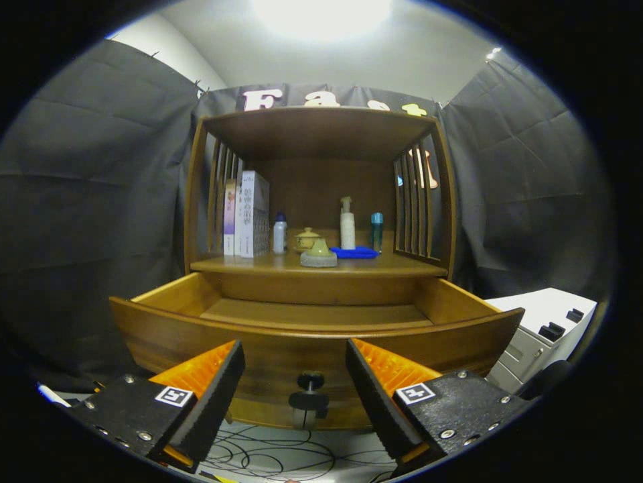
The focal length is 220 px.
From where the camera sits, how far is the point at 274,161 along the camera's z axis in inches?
28.42

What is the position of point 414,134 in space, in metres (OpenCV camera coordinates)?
(0.253, -0.317, 0.470)

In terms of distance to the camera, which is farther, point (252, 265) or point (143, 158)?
point (143, 158)

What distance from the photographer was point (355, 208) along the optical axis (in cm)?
73.8

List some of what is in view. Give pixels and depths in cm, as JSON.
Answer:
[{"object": "small white bottle", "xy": [280, 233], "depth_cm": 59.7}, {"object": "pump bottle", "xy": [348, 224], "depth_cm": 65.3}, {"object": "teal bottle", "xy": [376, 231], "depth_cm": 64.6}, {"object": "blue cloth", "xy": [353, 252], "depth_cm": 57.4}, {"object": "lidded yellow pot", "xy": [307, 239], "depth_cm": 61.3}, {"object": "drawer stand books", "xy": [248, 215], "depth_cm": 51.5}]

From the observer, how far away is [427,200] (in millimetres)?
493

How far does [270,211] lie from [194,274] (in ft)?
1.343

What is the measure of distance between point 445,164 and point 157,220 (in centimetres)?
110.0

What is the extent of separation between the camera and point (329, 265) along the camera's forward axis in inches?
17.03

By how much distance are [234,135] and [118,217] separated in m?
0.658

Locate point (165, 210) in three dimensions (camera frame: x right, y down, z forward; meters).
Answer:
(-0.729, -0.178, 0.843)

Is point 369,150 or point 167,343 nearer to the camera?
point 167,343

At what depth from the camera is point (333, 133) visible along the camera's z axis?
0.507 m

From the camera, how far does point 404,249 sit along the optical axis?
64.4 cm

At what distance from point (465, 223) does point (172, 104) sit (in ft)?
6.432

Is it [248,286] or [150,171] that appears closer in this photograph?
[248,286]

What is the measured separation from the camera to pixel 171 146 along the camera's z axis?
0.885 metres

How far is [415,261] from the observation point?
0.523 metres
